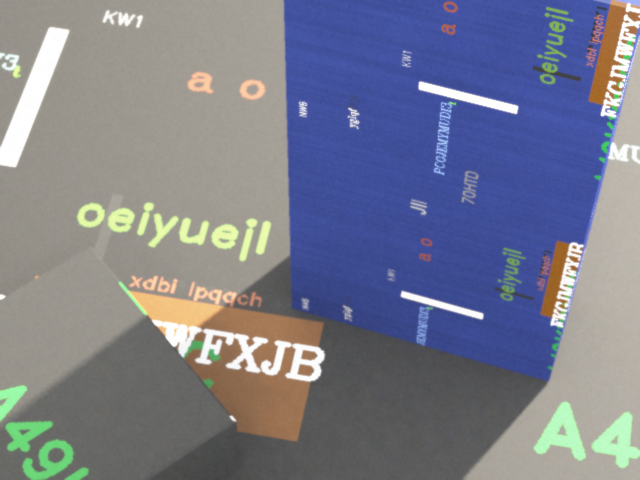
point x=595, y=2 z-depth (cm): 35.3
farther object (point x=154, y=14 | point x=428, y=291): point x=154, y=14
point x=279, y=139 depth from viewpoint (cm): 55.1
